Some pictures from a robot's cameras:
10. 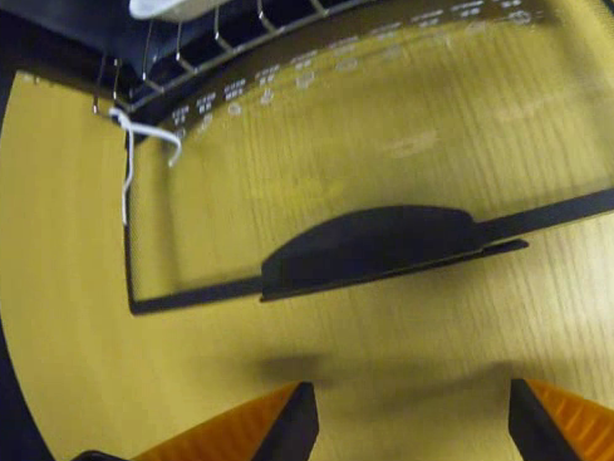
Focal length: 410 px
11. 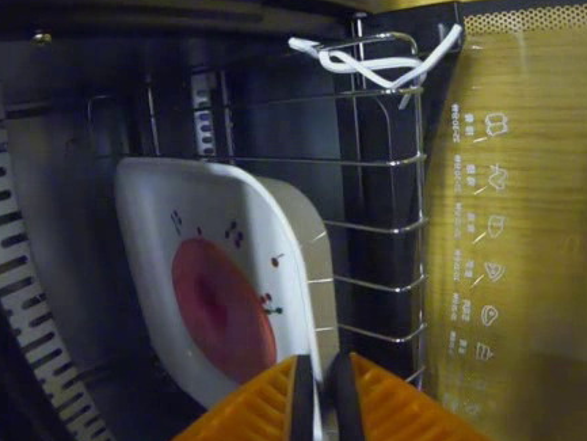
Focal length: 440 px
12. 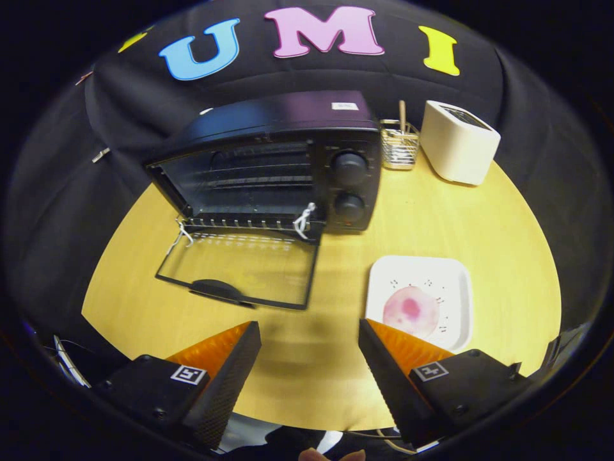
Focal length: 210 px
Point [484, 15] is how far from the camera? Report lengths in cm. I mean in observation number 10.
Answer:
16.6 centimeters.
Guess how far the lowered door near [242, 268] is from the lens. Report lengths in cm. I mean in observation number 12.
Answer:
31.9 centimeters.
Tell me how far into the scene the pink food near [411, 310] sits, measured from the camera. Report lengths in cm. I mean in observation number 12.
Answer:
22.1 centimeters.
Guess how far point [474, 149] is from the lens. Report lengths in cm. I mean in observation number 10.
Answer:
16.9 centimeters.
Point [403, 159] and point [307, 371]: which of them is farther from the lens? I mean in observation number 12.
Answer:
Point [403, 159].
